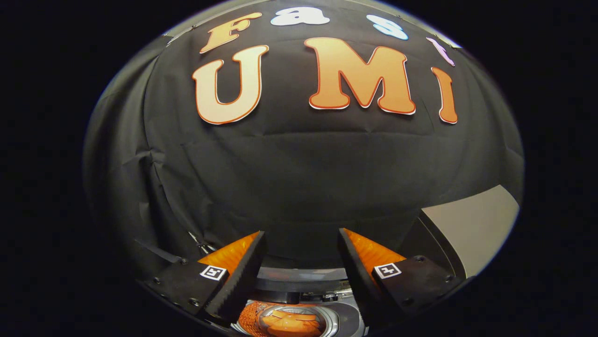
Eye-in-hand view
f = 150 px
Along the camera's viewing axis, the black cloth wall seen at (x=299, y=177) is 488 millimetres out.
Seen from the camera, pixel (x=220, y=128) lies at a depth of 444 millimetres.
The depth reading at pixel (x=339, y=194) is 500 millimetres.
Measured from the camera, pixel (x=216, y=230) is 642 millimetres away.
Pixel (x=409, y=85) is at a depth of 334 millimetres.
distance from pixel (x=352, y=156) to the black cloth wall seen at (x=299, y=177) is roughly 184 millimetres
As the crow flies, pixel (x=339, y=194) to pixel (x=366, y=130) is 249 millimetres.
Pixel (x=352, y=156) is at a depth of 447 millimetres.
